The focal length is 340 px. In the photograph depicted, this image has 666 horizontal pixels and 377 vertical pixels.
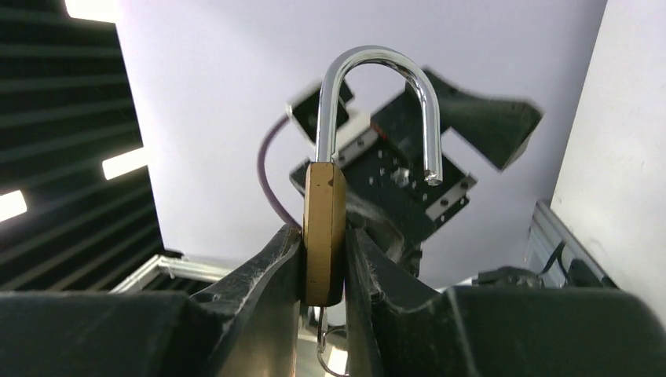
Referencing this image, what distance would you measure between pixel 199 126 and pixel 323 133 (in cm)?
73.7

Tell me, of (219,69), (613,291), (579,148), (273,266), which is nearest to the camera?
(613,291)

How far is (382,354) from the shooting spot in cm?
6.1

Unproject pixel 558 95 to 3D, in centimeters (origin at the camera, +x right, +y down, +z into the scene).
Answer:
(40.8, -16.6, 60.4)

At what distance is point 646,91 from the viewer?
40.2 centimetres

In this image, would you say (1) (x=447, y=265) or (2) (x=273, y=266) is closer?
(2) (x=273, y=266)

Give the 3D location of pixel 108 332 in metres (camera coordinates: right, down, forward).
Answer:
(-0.021, 0.013, 0.031)

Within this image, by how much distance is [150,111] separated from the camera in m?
0.82

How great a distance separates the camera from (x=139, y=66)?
2.558ft

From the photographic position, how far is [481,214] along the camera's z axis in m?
0.72

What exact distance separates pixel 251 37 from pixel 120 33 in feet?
1.06

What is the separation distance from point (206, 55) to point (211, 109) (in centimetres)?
11.6

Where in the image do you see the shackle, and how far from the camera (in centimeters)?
(368,54), 14.2 centimeters

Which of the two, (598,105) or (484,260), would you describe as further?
(484,260)

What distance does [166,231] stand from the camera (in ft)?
3.10

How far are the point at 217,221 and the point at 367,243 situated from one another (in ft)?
2.75

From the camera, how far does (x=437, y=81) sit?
0.26m

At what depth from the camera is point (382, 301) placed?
0.06 metres
